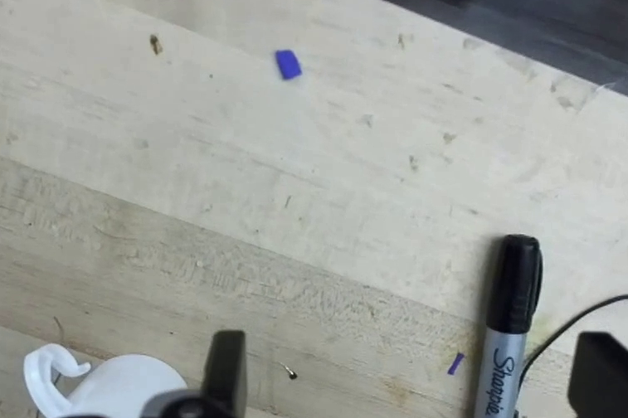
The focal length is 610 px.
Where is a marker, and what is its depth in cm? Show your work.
Pixel: (500, 364)
Opposite edges: (483, 352), (523, 359)
Apparent size = √((523 - 483)² + (359 - 352)²) = 41 px
Real size ≈ 2.1 cm
Depth = focal length · real size / apparent size = 610 · 2.1 / 41 = 31.2 cm
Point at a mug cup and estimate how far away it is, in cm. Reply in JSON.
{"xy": [123, 390], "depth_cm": 30.1}
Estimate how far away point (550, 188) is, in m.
0.32
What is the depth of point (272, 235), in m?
0.33
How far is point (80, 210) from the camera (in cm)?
32.7
